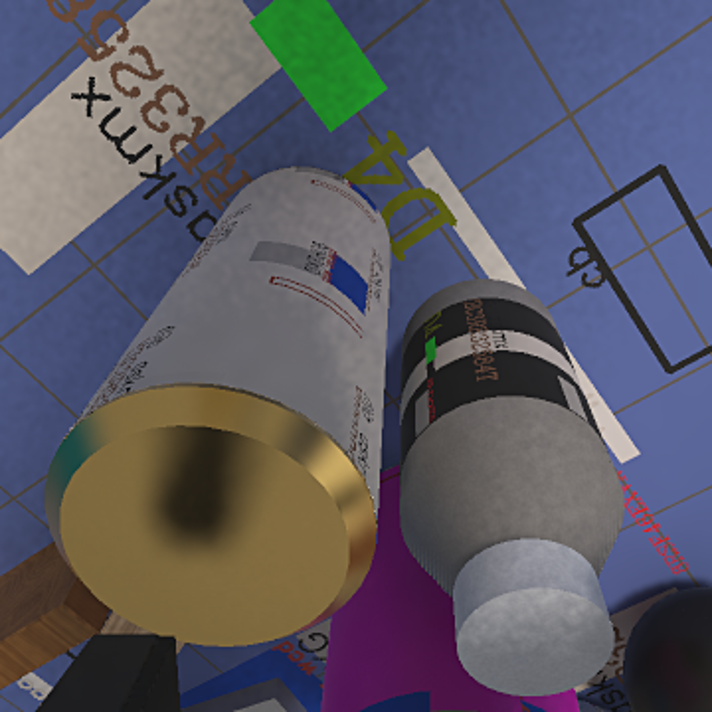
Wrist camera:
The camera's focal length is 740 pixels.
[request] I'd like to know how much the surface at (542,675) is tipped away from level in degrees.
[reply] 0°.
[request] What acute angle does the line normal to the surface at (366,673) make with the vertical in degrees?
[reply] 90°.
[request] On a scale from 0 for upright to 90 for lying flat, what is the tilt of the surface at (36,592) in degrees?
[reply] 0°.
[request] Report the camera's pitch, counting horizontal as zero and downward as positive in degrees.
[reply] 61°.
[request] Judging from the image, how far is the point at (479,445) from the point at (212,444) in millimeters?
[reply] 73 mm.
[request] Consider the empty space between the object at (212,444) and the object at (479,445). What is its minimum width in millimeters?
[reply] 14 mm.
